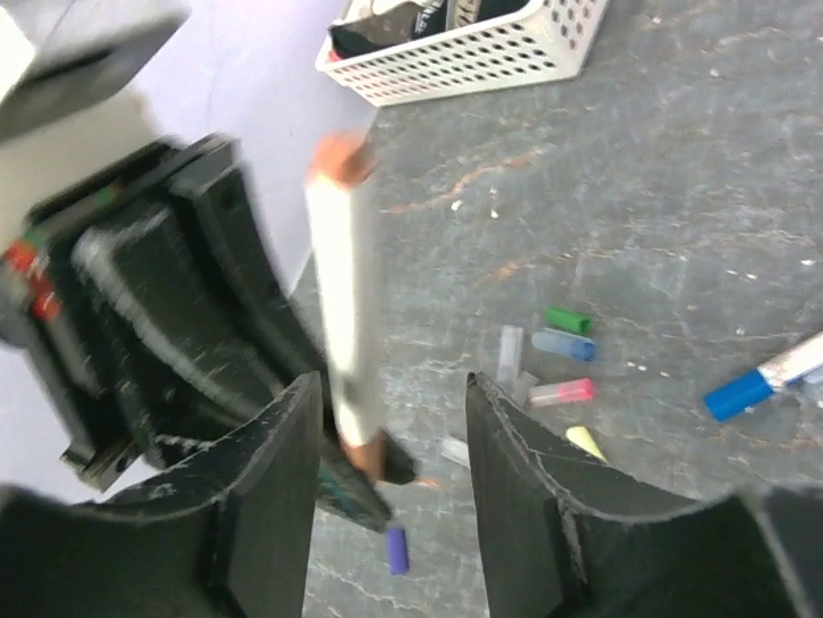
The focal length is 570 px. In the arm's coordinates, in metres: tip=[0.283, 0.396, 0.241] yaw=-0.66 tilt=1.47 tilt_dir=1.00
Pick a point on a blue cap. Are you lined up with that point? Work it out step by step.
Blue cap: at (748, 391)
Going straight down, the gripper lands at: (394, 383)
Gap right in the picture ≈ 0.049 m
Gap up in the picture ≈ 0.054 m
Picture right, in the arm's axes = (cos(yaw), sin(yaw)) = (cos(-0.66), sin(-0.66)) = (0.790, -0.613)
Picture up, in the arm's axes = (-sin(yaw), cos(yaw)) = (0.613, 0.790)
Move = gap right × picture right + gap up × picture up = 0.049 × (0.790, -0.613) + 0.054 × (0.613, 0.790) = (0.072, 0.013) m
Goal = tip + move = (0.283, 0.396) + (0.072, 0.013) = (0.355, 0.409) m
Length of the move = √(0.072² + 0.013²) = 0.073 m
Lined up (within 0.02 m)? 0.073 ≥ 0.02, so no
